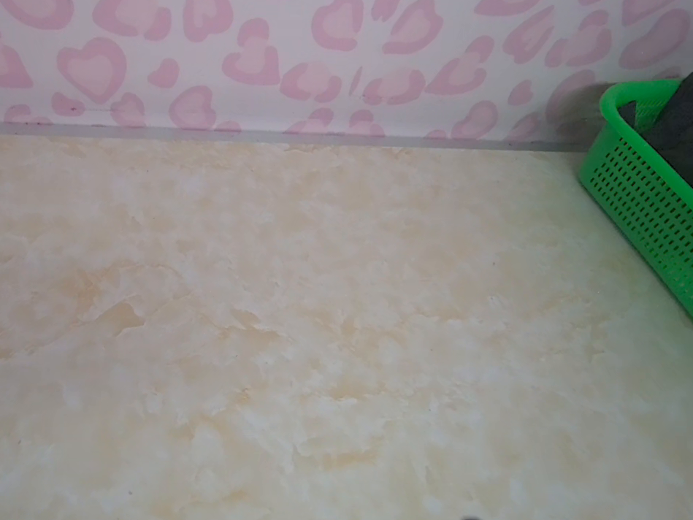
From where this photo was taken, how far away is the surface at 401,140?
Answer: About 684 mm.
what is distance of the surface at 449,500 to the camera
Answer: About 420 mm.
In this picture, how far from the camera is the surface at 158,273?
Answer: About 433 mm.
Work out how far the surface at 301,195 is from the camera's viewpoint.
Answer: About 552 mm.
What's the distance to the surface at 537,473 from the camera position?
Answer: About 464 mm.
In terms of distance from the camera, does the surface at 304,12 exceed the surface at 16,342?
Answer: Yes.
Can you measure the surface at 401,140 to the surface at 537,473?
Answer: About 392 mm.
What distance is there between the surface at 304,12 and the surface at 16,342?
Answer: About 415 mm.
